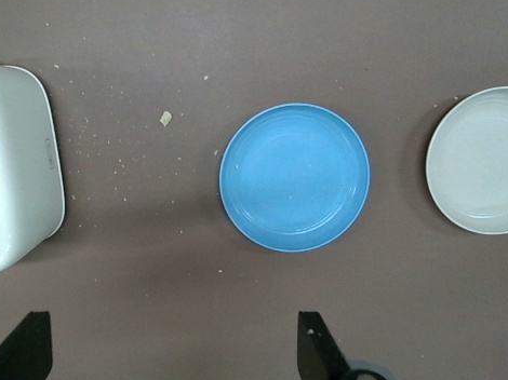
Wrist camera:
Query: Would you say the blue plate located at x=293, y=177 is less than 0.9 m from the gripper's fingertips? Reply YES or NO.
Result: YES
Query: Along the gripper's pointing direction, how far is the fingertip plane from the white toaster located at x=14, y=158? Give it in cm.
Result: about 27.0 cm
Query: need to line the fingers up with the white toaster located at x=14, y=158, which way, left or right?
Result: left
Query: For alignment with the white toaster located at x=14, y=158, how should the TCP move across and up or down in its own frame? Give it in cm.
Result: left by 18.4 cm and up by 4.3 cm
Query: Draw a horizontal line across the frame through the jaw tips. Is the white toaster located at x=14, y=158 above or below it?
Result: above
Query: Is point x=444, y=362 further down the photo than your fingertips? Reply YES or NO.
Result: YES
